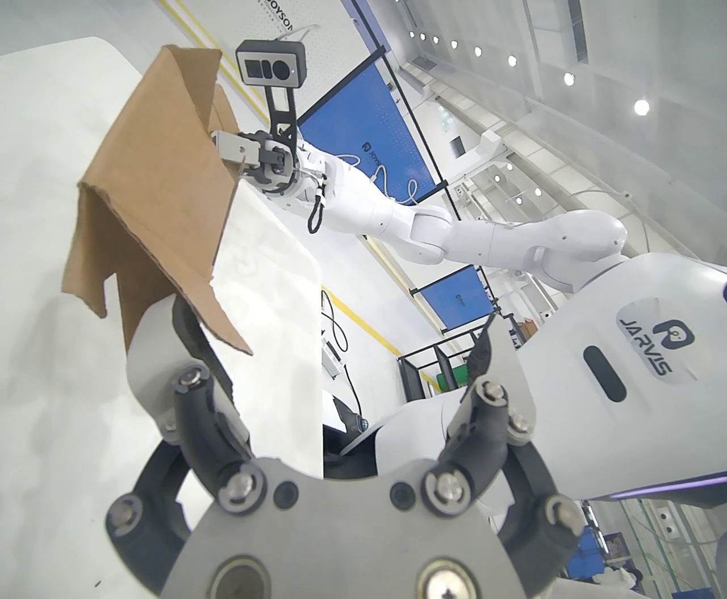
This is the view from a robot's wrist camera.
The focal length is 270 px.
From where the picture was taken, the point at (458,95) is about 4.86 meters away.
The camera's distance to the point at (377,225) comes out to 0.46 meters.
Straight-line distance, the point at (377,225) to the point at (349,273): 2.16 meters.
The point at (349,273) appears at a camera distance of 2.61 meters.
